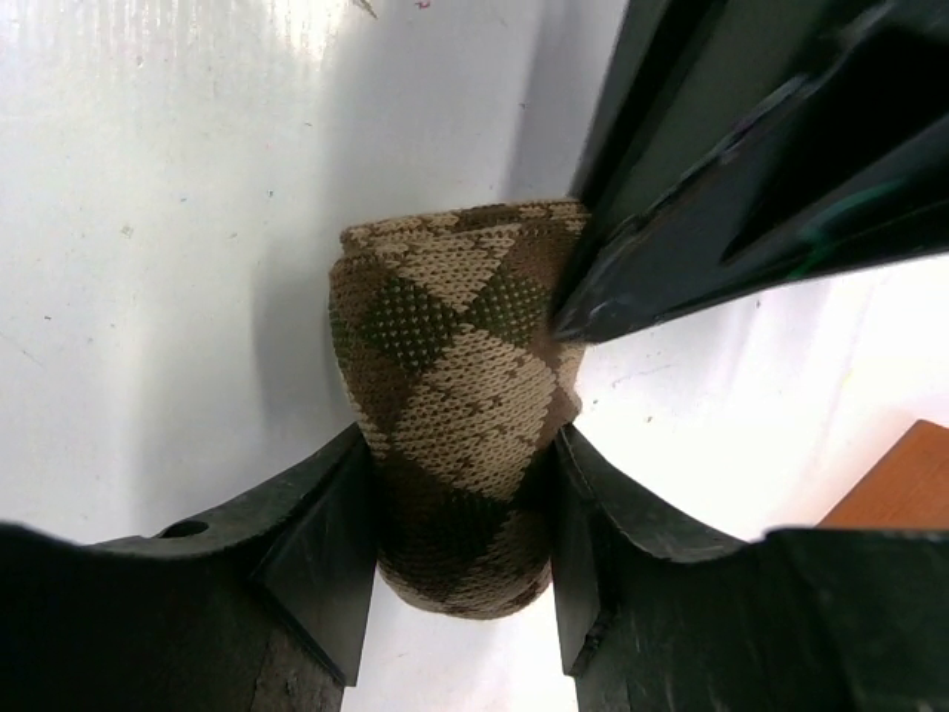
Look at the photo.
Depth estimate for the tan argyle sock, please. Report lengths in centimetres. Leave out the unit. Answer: 10.6
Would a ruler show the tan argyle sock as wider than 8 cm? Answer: No
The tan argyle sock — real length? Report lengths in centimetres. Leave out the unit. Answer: 8.2
